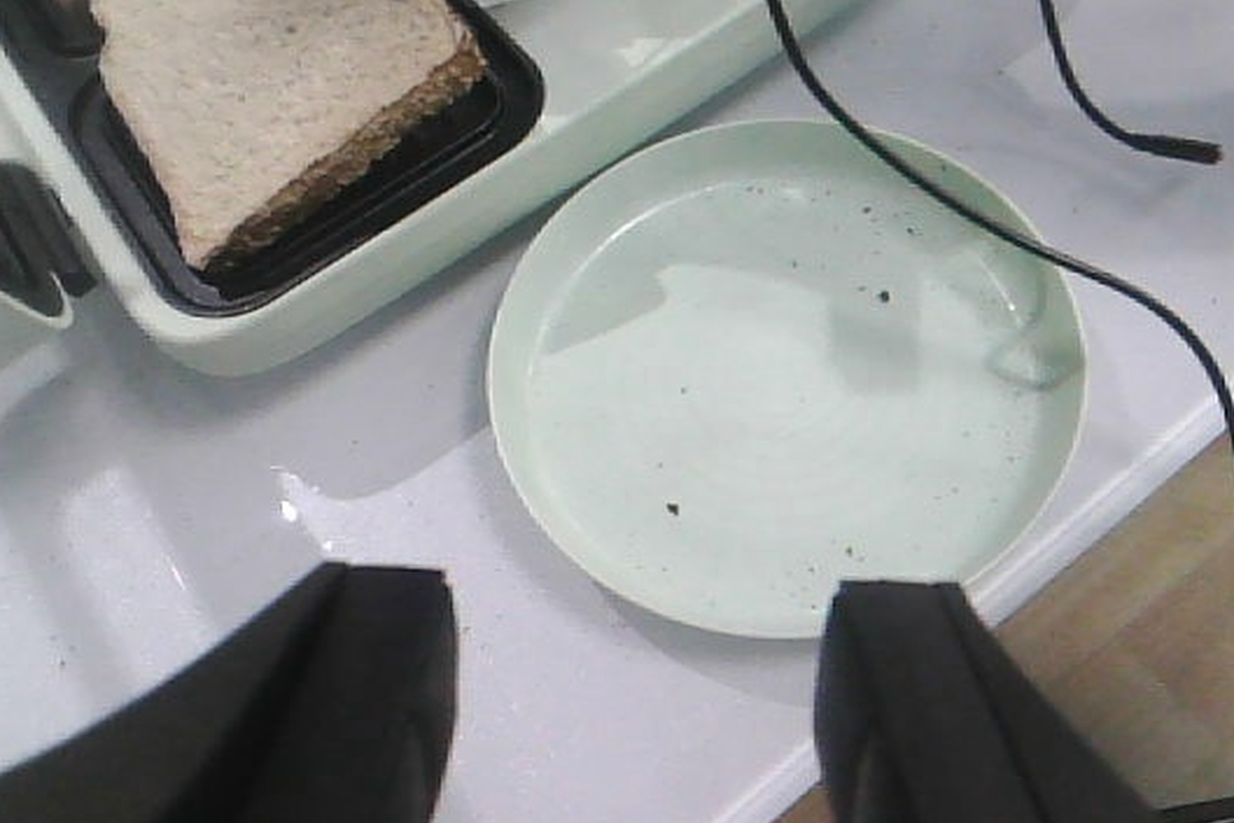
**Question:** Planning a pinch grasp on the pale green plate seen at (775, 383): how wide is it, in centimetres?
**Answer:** ~18.2 cm.

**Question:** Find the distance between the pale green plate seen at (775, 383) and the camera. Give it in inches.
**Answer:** ~15.0 in.

